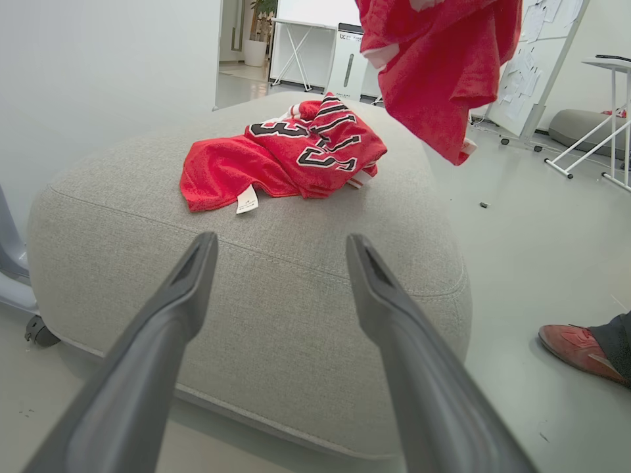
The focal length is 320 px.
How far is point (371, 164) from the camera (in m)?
0.38
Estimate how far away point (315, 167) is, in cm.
34.1
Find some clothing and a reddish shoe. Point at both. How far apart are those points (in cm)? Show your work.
Clothing: at (299, 153), depth ≈ 35.1 cm
Reddish shoe: at (568, 340), depth ≈ 65.0 cm
Offset across the image ≈ 67.3 cm
Depth offset = 65.0 - 35.1 = 29.9 cm
Distance = sqrt(offset across the image^2 + depth offset^2) = sqrt(67.3^2 + 29.9^2) = 73.6 cm
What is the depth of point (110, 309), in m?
0.36
